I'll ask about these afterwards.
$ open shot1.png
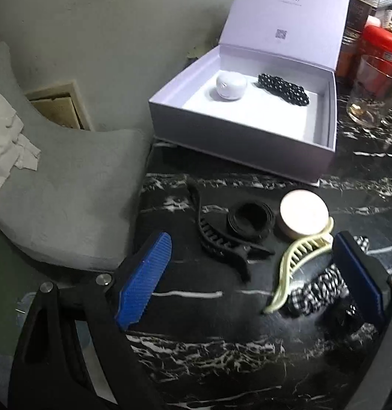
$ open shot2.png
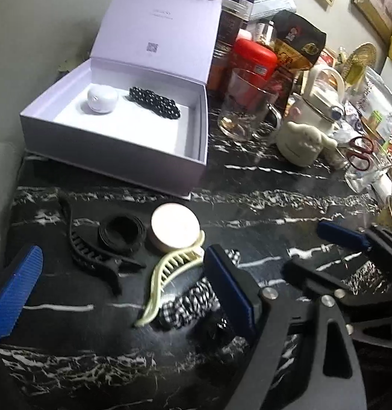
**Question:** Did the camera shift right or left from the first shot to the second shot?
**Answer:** right

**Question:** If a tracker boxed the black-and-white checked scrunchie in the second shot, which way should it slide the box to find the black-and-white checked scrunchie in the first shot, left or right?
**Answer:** right

